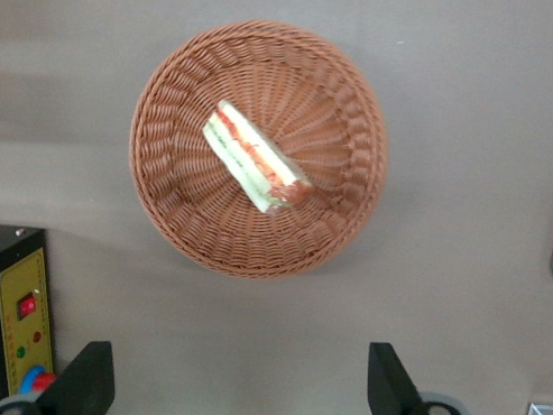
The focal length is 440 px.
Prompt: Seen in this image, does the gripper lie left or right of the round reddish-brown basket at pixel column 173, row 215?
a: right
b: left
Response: a: right

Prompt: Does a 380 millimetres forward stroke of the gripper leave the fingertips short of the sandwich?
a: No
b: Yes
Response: a: No

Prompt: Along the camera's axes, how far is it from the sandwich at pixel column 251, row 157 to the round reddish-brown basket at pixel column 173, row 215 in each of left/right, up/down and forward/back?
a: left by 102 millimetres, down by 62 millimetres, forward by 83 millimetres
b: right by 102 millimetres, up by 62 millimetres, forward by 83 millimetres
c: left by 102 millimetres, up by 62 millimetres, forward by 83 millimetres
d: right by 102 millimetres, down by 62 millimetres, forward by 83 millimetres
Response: a: left by 102 millimetres, down by 62 millimetres, forward by 83 millimetres

